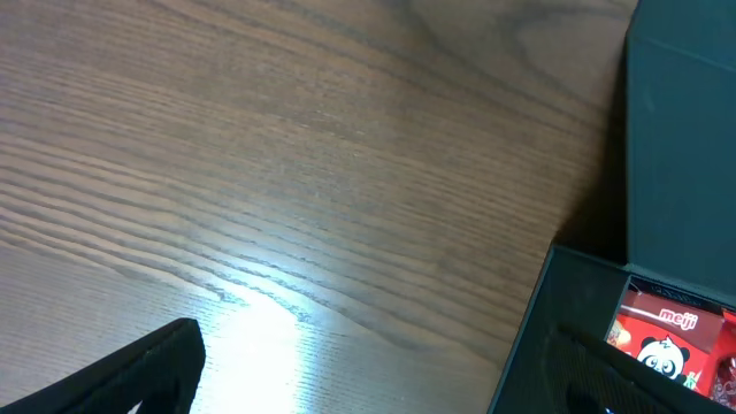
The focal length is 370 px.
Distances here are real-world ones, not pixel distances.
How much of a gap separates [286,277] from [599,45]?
29.1 cm

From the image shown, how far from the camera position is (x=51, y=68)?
10.36 inches

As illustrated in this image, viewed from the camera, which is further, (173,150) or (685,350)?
(173,150)

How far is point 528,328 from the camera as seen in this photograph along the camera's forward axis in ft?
0.94

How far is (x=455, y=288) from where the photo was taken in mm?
287

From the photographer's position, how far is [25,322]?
0.28 meters

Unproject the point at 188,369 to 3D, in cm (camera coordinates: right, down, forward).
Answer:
(-4.4, 3.9, 9.0)

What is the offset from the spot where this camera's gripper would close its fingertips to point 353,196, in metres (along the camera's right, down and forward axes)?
(-0.012, -0.042, 0.183)

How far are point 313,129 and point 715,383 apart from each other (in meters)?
0.31

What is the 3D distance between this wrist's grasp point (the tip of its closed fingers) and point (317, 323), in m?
0.20

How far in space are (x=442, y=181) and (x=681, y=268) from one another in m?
0.15

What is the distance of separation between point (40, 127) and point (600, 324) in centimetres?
39.7

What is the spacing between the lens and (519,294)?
28.9 cm

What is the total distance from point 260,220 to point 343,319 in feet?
0.32

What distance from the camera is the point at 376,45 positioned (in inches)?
10.60

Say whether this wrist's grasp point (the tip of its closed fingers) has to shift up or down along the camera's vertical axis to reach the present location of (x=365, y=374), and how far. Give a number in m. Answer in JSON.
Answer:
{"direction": "down", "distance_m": 0.097}

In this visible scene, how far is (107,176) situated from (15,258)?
0.09m

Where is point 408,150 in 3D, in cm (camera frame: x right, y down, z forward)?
(2.8, -4.3, 27.7)

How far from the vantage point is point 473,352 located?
292mm

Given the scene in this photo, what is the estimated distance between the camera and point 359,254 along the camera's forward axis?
0.927 feet

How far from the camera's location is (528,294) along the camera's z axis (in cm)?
28.9

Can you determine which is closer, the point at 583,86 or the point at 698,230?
the point at 698,230

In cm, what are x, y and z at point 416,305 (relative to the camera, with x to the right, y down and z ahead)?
(3.5, 7.5, 28.7)

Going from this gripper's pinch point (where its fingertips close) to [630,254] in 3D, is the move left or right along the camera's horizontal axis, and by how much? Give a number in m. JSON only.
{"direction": "right", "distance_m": 0.145}
